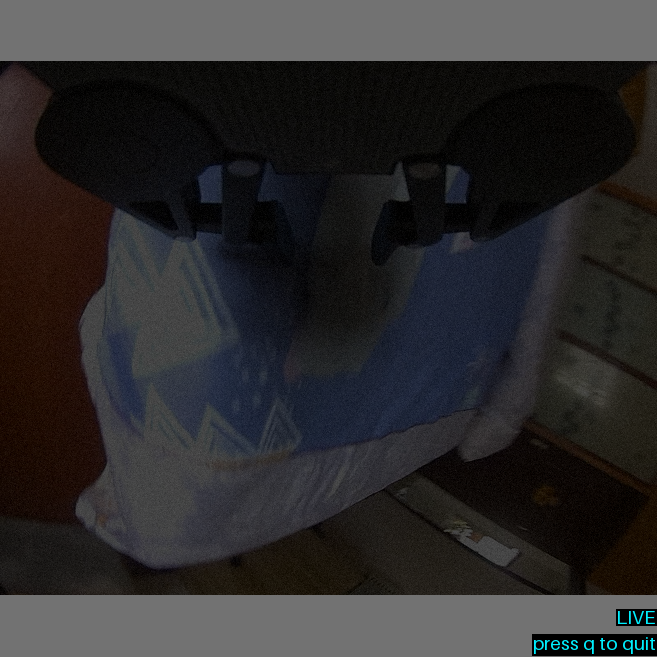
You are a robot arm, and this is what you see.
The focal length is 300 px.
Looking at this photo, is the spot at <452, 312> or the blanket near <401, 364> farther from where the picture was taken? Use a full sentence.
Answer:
Given the spot at <452, 312> and the blanket near <401, 364>, the farther one from the lens is the spot at <452, 312>.
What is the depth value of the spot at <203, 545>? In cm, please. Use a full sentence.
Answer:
The z-distance from the camera to the spot at <203, 545> is 23 cm.
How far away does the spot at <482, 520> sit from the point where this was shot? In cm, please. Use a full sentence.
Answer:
The photo places the spot at <482, 520> at a depth of 227 cm.
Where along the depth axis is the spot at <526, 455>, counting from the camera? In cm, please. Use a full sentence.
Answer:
Measured from the camera, the spot at <526, 455> is 201 cm away.
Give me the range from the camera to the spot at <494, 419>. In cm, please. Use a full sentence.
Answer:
The range from the camera to the spot at <494, 419> is 87 cm.
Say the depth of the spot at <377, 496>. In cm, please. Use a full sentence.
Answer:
The camera's distance to the spot at <377, 496> comes out to 203 cm.
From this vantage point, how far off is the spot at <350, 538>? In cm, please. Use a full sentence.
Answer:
Seen from the camera, the spot at <350, 538> lies at a depth of 149 cm.
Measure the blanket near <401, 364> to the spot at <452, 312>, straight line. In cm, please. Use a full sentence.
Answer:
The distance from the blanket near <401, 364> to the spot at <452, 312> is 13 cm.
